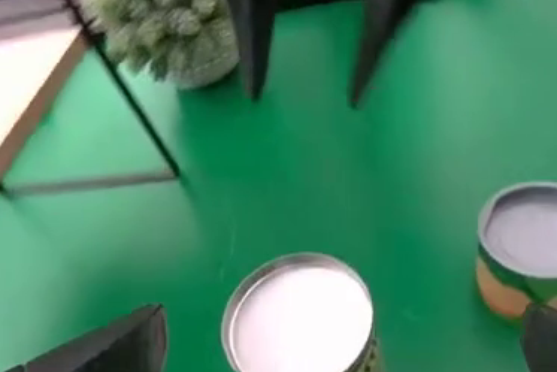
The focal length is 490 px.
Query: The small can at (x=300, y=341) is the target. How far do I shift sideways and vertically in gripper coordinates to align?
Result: 1.1 cm left, 5.3 cm down
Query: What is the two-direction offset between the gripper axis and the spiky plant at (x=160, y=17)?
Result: 13.8 cm left, 9.6 cm up
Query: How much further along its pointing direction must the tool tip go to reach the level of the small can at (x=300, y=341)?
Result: 7.8 cm
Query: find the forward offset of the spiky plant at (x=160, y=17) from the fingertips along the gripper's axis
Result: 37.0 cm
